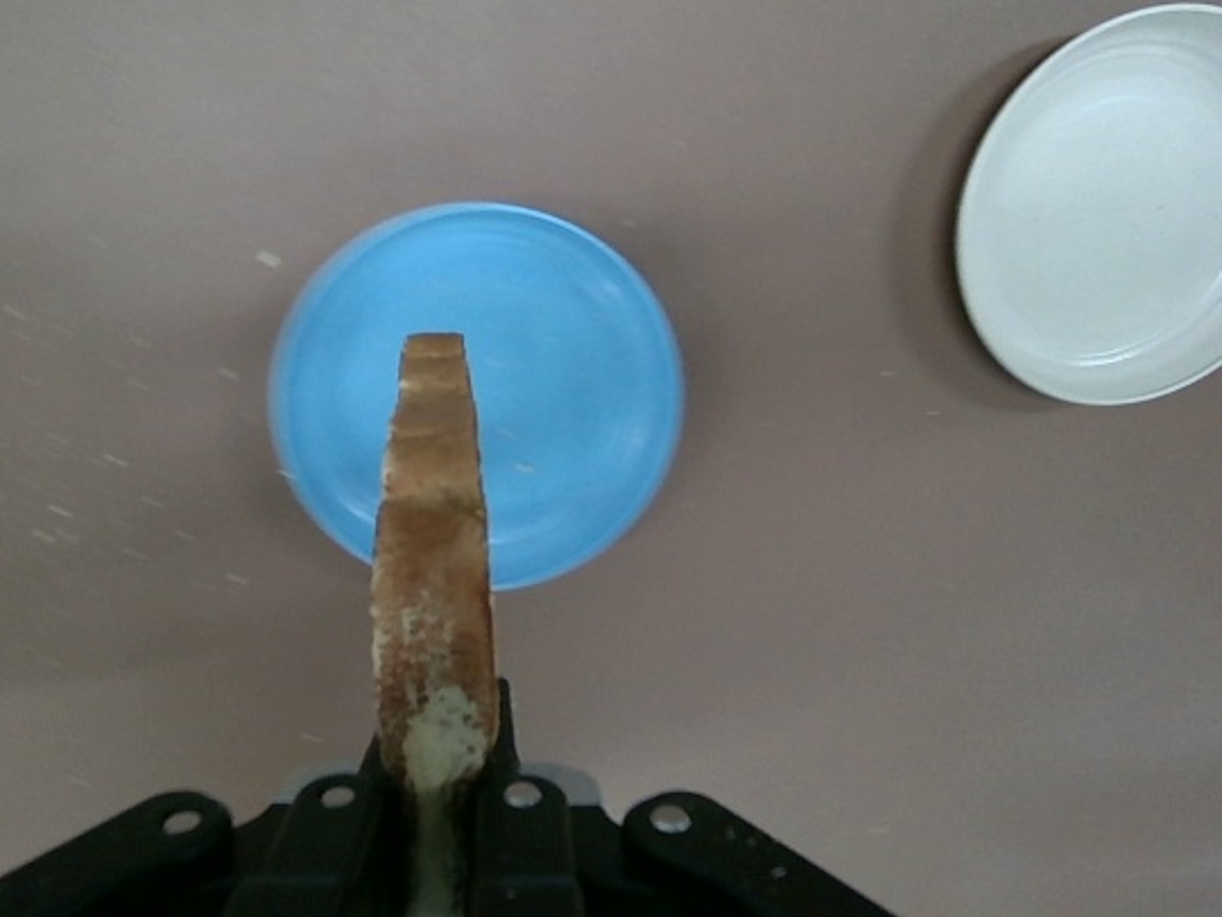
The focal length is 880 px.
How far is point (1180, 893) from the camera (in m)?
0.60
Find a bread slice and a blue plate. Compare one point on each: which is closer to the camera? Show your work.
Bread slice: at (435, 669), depth ≈ 11.5 cm
Blue plate: at (566, 327), depth ≈ 44.4 cm
Depths: 11.5 < 44.4
Closer to the camera: bread slice
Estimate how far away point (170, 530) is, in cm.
45.9
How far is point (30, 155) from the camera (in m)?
0.40
